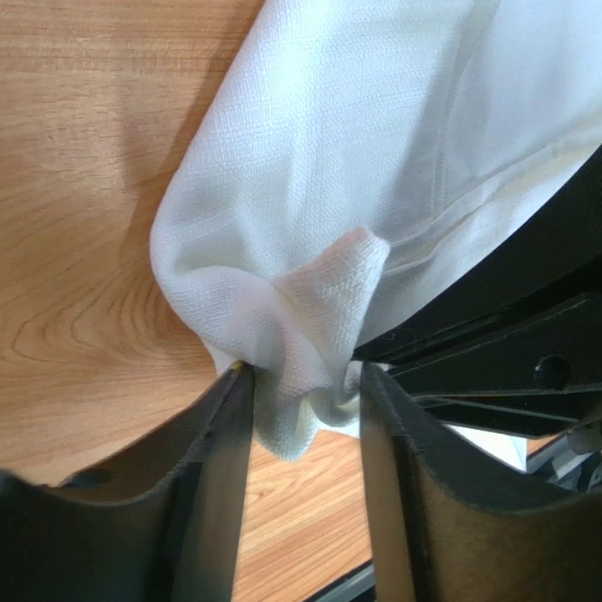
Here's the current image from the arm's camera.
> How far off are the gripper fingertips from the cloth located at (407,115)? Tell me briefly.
roughly 9 cm
